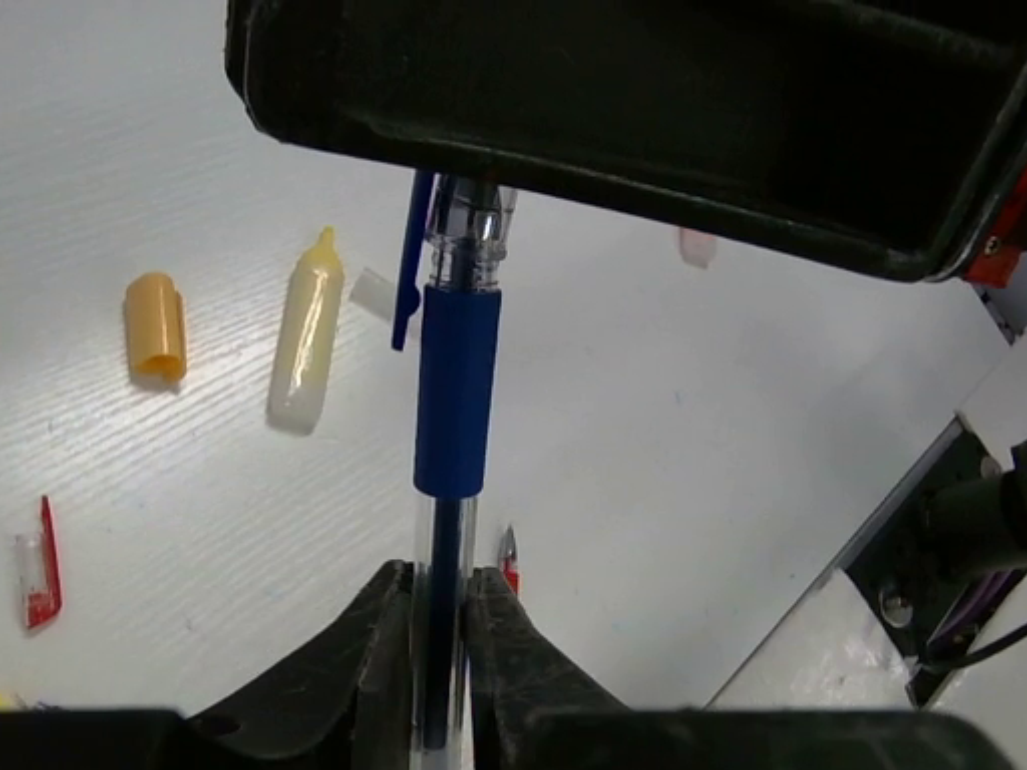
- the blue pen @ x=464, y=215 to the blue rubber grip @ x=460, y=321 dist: 1.3 centimetres.
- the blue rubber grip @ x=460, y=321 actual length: 2.9 centimetres.
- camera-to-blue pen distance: 9.4 centimetres.
